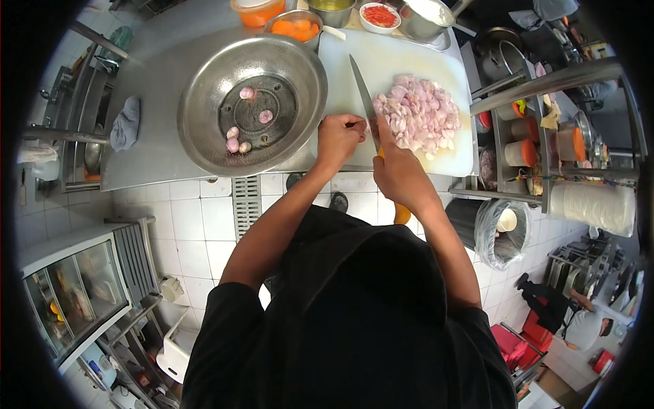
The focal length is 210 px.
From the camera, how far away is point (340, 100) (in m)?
0.399

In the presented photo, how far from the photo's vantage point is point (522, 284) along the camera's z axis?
1463 millimetres

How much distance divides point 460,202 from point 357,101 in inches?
50.22

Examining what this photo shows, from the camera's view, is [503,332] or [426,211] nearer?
[426,211]

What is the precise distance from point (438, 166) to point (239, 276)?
0.444 metres

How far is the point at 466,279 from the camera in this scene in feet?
0.887

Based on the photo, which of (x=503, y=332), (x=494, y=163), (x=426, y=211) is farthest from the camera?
(x=503, y=332)

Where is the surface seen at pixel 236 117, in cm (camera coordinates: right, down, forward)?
(-21.2, -19.8, 39.1)

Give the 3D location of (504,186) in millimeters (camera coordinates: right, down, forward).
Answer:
(891, -112, 813)

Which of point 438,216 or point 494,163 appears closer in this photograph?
point 438,216

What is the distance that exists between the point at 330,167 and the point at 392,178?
104 mm

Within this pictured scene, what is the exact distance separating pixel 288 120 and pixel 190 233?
1.267 meters

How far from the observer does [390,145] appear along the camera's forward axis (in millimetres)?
293

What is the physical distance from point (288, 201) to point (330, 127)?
0.141 metres

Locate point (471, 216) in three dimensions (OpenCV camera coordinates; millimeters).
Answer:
(928, 57, 1179)

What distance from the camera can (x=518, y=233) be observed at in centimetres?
93.0

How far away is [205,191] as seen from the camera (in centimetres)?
120.8

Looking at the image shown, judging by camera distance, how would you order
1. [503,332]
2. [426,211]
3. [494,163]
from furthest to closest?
[503,332] → [494,163] → [426,211]

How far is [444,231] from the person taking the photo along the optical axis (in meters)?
0.260

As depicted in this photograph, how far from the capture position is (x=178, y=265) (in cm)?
121.9

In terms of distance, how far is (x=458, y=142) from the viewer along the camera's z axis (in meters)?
0.416

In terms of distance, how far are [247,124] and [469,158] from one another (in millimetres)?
522
